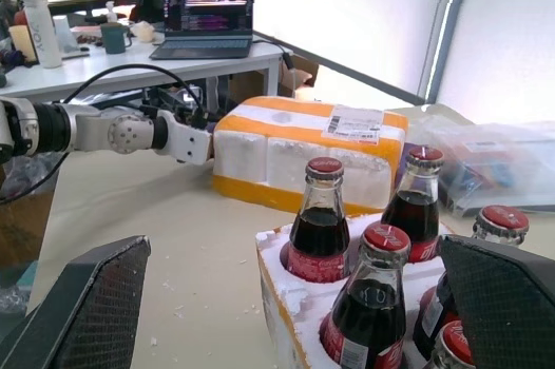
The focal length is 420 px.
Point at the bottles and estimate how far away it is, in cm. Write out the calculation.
Position in the image: (363, 290)
Edge pixels: (328, 312), (405, 313)
Apparent size = sqrt((405 - 328)^2 + (313 - 312)^2) = 77 px
Physical size: about 4.7 cm
Depth = focal length * physical size / apparent size = 420 * 4.7 / 77 = 25.6 cm
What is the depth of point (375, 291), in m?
0.243
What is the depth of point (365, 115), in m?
0.584
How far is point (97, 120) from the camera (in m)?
0.528
